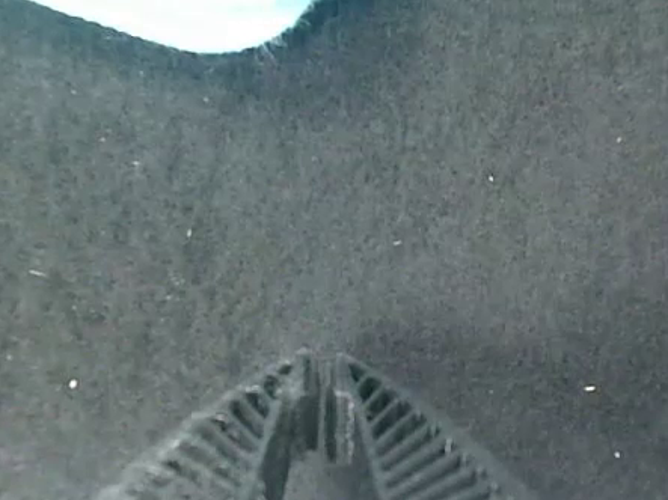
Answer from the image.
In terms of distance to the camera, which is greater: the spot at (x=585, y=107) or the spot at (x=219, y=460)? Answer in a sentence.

Depth comparison of the spot at (x=585, y=107) and the spot at (x=219, y=460): the farther is the spot at (x=585, y=107).

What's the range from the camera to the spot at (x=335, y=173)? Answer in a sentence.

The estimated depth of the spot at (x=335, y=173) from the camera is 141 mm.

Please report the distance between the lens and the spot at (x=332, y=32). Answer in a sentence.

The range from the camera to the spot at (x=332, y=32) is 145 mm.

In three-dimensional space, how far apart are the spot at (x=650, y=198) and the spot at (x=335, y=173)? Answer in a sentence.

The distance separating the spot at (x=650, y=198) and the spot at (x=335, y=173) is roughly 65 mm.

